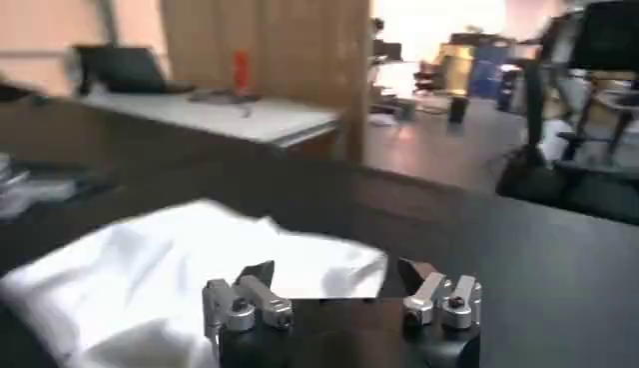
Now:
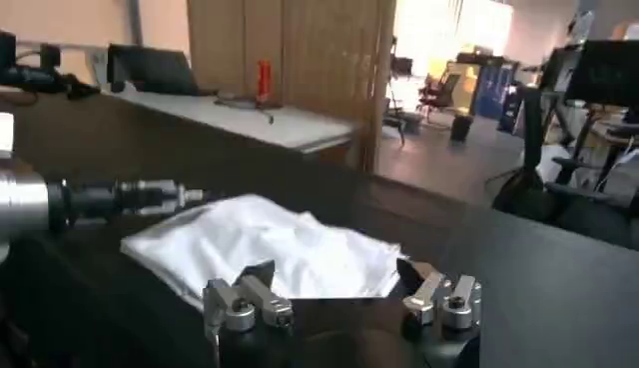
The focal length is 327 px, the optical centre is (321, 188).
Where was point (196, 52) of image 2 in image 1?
[172, 50]
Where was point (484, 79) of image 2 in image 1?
[478, 59]
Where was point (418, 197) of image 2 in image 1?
[407, 187]
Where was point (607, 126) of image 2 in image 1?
[612, 95]
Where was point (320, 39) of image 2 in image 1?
[298, 23]
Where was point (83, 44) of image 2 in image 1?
[56, 51]
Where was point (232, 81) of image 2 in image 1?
[211, 77]
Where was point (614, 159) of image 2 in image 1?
[622, 130]
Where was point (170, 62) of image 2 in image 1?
[136, 59]
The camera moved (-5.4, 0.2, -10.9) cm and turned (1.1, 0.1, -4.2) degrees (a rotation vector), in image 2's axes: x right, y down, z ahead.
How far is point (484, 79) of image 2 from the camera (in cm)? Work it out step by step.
In image 1: (478, 59)
Lens distortion: small
With the camera's turn undone = (478, 59) rotated by (-1.1, -0.1, 4.2) degrees = (485, 78)
Shift in x = 485 - 484 = 1 px, too small to triangulate
Depth by eye: about 577.6 cm
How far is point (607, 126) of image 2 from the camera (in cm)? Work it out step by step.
In image 1: (612, 95)
Lens distortion: small
With the camera's turn undone = (612, 95) rotated by (-1.1, -0.1, 4.2) degrees = (615, 123)
Shift in x = 615 - 607 = 8 px, too small to triangulate
Depth by eye: about 199.7 cm
